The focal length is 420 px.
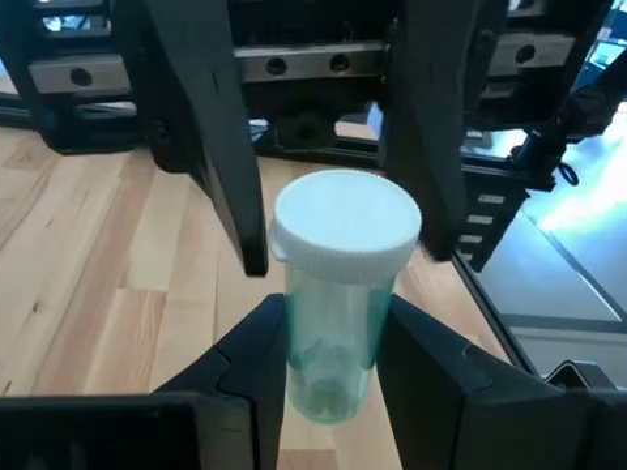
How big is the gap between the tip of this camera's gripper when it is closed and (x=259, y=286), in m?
0.309

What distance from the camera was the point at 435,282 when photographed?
1.577 feet

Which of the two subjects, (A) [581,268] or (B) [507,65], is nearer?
(B) [507,65]

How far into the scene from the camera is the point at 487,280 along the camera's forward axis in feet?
6.751

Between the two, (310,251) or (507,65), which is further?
(507,65)

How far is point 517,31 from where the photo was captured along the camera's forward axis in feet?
0.461

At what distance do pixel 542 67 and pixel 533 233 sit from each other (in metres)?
2.694

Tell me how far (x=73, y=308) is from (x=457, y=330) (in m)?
0.354

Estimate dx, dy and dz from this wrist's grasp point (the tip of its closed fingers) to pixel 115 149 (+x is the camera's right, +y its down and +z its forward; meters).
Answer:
(-0.074, -0.051, 0.037)

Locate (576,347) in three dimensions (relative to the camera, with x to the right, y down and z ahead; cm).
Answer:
(108.7, 46.9, 180.2)

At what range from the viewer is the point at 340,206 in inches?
2.95

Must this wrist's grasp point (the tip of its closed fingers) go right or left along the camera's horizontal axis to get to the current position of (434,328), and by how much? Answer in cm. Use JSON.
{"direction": "right", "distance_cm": 2.0}

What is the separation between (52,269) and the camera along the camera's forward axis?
0.369 m

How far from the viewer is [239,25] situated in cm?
12.5

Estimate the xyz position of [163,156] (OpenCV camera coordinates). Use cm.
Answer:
(-4.8, -2.5, 13.2)

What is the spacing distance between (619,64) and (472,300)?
408 mm

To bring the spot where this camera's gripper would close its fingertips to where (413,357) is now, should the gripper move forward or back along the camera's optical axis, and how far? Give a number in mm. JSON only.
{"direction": "back", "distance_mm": 33}

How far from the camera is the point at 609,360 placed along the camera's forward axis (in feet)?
5.840

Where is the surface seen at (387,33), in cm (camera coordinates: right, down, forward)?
(2.3, -6.3, 13.3)

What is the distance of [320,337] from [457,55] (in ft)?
0.253

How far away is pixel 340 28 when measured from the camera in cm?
13.0

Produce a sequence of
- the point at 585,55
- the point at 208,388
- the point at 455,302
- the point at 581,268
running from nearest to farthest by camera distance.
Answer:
the point at 208,388, the point at 585,55, the point at 455,302, the point at 581,268

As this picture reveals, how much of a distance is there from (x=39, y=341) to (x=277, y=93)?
0.953 feet

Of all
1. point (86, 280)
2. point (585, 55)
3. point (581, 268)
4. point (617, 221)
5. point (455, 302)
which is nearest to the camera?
point (585, 55)

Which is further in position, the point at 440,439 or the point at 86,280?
the point at 86,280

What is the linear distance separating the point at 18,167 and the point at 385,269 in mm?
558

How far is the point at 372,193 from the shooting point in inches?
3.06
